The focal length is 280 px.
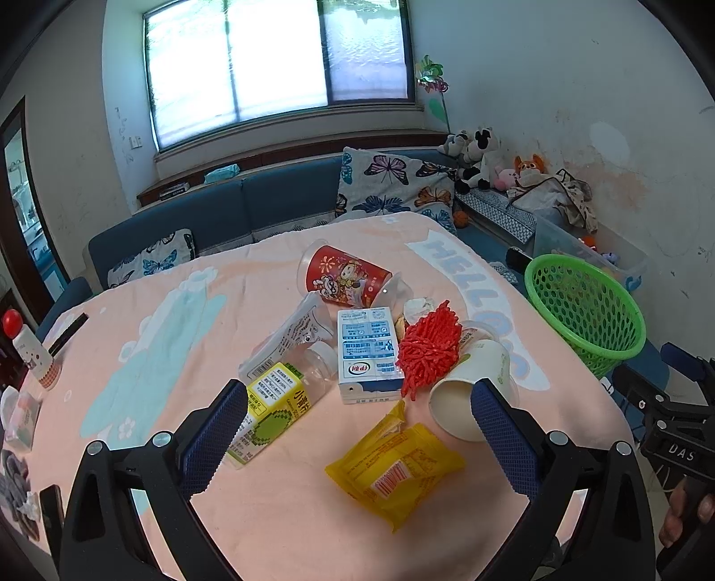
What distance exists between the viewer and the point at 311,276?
14.46 inches

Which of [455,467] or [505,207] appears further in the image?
[505,207]

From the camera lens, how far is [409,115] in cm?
170.9

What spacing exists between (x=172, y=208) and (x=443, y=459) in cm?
147.2

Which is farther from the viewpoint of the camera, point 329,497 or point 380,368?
point 380,368

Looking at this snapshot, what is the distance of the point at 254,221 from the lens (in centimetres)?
123.5

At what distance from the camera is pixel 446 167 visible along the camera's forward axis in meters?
1.25

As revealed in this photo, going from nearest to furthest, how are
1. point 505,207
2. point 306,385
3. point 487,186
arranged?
point 306,385 < point 505,207 < point 487,186

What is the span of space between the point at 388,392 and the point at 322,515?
0.14 m

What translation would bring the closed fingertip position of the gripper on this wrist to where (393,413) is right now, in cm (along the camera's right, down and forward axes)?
(3.2, 5.8, 9.0)

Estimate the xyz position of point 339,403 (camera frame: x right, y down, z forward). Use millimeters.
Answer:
(-18, 104, 277)

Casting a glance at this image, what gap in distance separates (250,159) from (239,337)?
1.35 metres

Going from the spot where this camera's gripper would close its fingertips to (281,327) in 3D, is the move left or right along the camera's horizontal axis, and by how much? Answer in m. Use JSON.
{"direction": "left", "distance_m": 0.072}

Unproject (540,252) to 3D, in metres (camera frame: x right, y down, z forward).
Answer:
(0.673, -0.189, 0.831)

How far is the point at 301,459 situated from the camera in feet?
0.75

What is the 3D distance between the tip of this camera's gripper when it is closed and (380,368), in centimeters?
13.5

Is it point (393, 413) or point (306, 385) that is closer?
point (393, 413)

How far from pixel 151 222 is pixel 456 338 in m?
1.50

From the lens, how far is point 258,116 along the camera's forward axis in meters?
1.55

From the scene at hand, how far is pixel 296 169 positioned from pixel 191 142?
1.05m

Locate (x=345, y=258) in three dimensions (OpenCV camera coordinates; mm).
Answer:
(-15, -61, 366)

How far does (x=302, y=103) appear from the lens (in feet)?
5.18

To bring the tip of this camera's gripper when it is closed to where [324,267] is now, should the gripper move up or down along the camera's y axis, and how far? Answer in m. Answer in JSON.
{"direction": "up", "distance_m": 0.083}

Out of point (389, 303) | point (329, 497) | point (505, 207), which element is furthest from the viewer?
point (505, 207)

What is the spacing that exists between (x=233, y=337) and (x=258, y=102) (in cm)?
193.2

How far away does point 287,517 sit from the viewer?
0.598ft

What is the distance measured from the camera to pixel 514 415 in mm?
76
